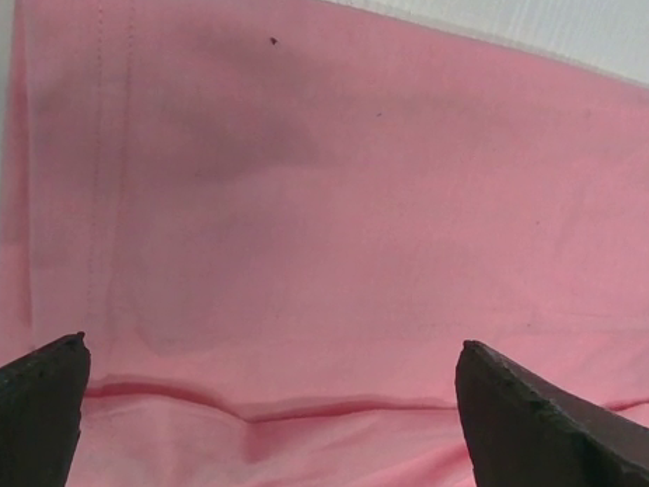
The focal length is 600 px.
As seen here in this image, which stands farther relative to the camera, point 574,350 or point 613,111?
point 574,350

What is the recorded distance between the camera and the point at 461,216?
0.225 meters

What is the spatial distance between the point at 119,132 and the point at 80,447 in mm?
116

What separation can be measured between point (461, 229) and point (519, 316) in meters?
0.059

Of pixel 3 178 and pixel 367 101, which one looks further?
pixel 367 101

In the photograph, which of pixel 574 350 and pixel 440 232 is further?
pixel 574 350

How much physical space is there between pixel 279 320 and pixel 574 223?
0.415ft

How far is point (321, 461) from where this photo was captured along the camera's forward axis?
25.5cm

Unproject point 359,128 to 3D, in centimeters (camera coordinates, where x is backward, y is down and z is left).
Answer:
(-19.3, -3.6, -1.1)

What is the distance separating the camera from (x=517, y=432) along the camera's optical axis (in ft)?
0.353

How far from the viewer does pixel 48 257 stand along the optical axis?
0.173m

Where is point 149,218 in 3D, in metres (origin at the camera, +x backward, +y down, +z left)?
(-0.180, -0.008, 0.053)

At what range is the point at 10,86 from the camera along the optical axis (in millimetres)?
152

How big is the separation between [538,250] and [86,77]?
18.1cm

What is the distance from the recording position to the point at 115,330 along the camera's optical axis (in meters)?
0.194

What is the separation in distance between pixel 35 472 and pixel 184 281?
0.087 meters

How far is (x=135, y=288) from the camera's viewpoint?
0.189 m

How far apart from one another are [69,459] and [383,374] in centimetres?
14.0

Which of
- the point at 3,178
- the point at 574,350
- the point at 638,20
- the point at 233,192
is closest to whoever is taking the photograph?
the point at 3,178

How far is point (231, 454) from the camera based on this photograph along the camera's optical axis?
0.769 feet

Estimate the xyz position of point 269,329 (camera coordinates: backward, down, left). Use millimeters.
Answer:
(-216, 31, 20)

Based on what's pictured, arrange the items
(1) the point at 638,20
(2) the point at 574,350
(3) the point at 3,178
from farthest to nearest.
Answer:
(2) the point at 574,350 > (1) the point at 638,20 > (3) the point at 3,178

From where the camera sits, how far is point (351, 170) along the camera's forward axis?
0.199 m
